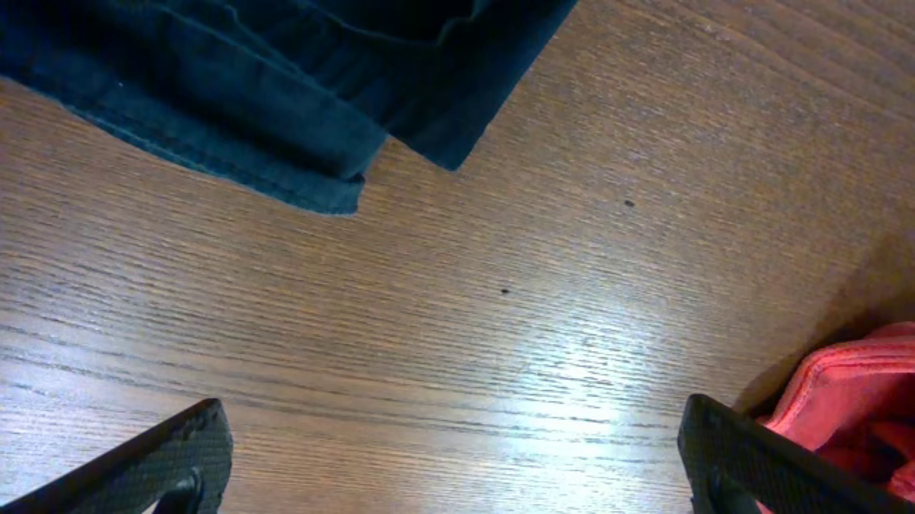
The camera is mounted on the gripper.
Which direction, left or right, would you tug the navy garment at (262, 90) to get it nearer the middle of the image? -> Right.
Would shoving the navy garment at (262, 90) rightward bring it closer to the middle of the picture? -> Yes.
